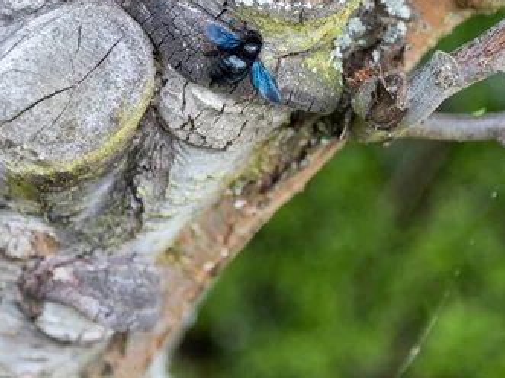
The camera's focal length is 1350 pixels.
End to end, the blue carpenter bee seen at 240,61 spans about 4.1 centimeters.
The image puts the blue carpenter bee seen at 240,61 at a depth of 52.9 centimeters.
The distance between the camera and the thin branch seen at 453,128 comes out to 58.3 centimeters.
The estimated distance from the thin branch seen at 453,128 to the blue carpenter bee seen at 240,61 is 10.7 centimeters.
